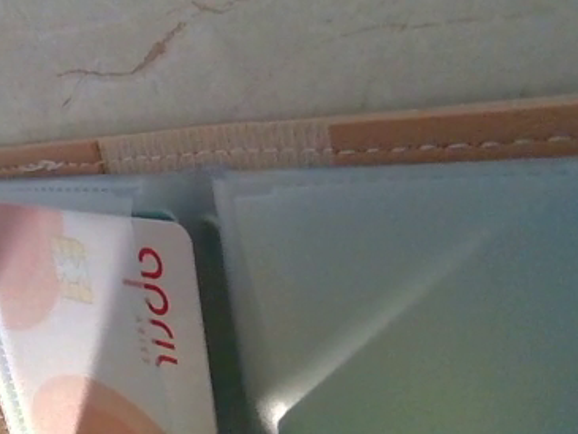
Looking at this photo, is the spot at pixel (349, 270) or the spot at pixel (24, 238) farther from where the picture was taken?
The spot at pixel (24, 238).

what is distance of the pale credit card located at (125, 335) to the camera
A rough figure will do.
96 millimetres.

As seen in the photo, which lies farther from the camera: the spot at pixel (512, 200) or the spot at pixel (62, 287)?
The spot at pixel (62, 287).

Tell me if the spot at pixel (53, 168) is beyond 200 millimetres from the camera.
No.

Please compute the straight-line distance between the spot at pixel (512, 200) and the pale credit card located at (125, 335). A rough figure will do.
60 millimetres.

Determine the distance from the spot at pixel (62, 287) to the spot at pixel (349, 270). A rough figure will do.
53 millimetres.

What's the camera depth reading for the spot at pixel (429, 75)? A rough figure will do.
72 millimetres.

